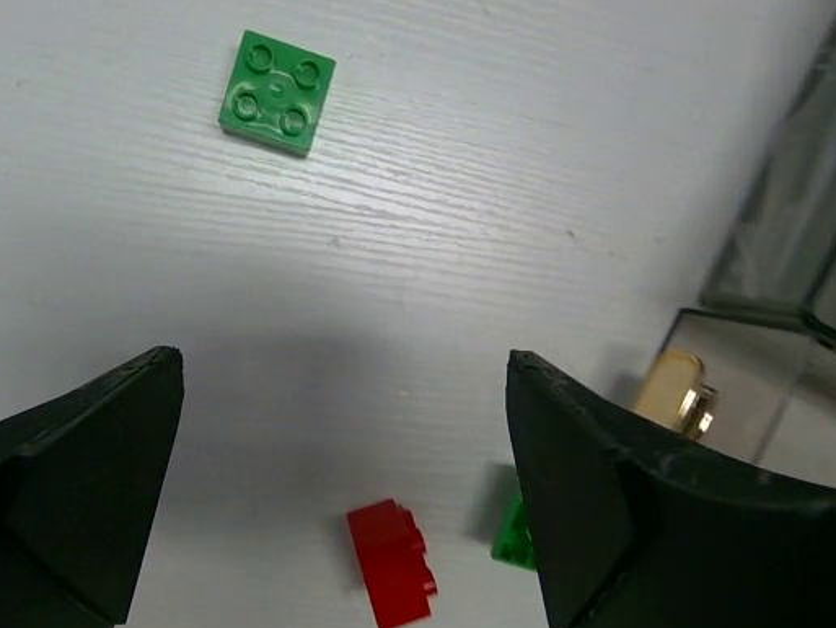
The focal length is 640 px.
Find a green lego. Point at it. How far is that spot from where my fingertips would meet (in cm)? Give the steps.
Where the fingertips would meet: at (341, 363), depth ~ 14.9 cm
Green lego: at (281, 80), depth ~ 20.9 cm
Forward = object depth - fingertip depth = 20.9 - 14.9 = 6.0 cm
Right of the fingertips ~ -2.2 cm
Down from the fingertips ~ -8.6 cm
Distance = sqrt(forward**2 + right**2 + down**2) = sqrt(6.0**2 + (-2.2)**2 + (-8.6)**2) = 10.7 cm
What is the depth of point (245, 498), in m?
0.240
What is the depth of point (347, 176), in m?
0.235
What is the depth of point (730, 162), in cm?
25.4
